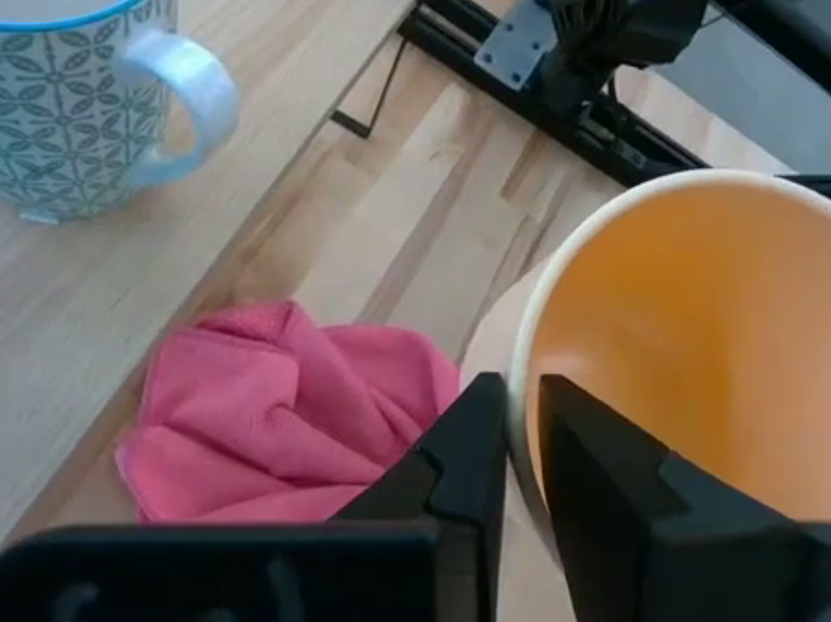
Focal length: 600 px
If a vertical line is drawn on the image halfway between the orange mug @ (728, 308) and the white patterned mug @ (32, 58), is the white patterned mug @ (32, 58) to its right or left? Left
Suppose you stand behind the camera facing the same way. Which shoulder, right or left, is the white patterned mug @ (32, 58) farther from? Right
If a tool sits on the left side of the orange mug @ (728, 308) in the camera's view and pushes it sideways, will the orange mug @ (728, 308) move away from the gripper? Yes
